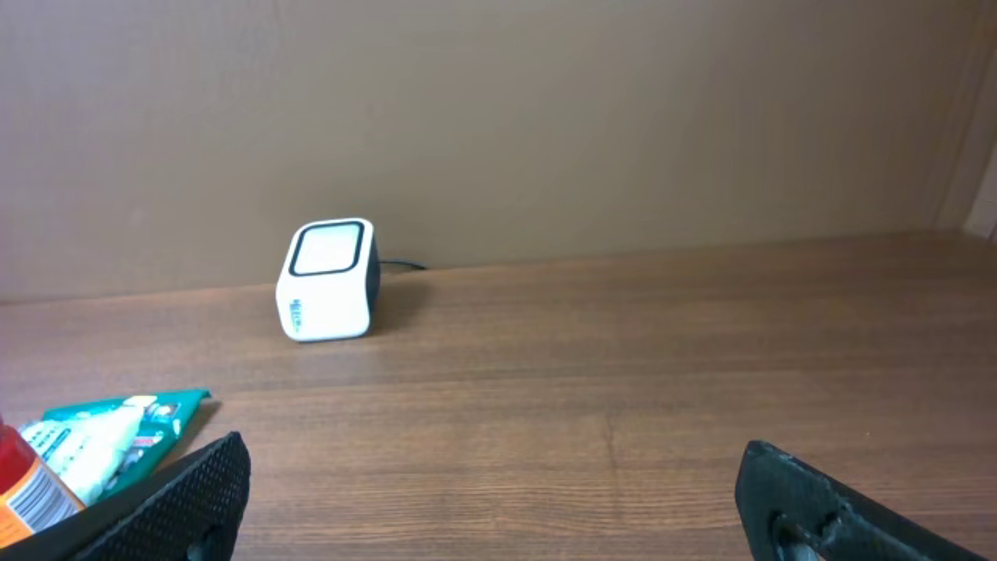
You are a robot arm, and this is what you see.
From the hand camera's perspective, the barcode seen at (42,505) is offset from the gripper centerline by 10.3 centimeters down.
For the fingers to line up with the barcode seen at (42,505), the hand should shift 19.0 centimeters left.
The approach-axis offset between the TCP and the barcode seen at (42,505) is 7.9 centimeters.
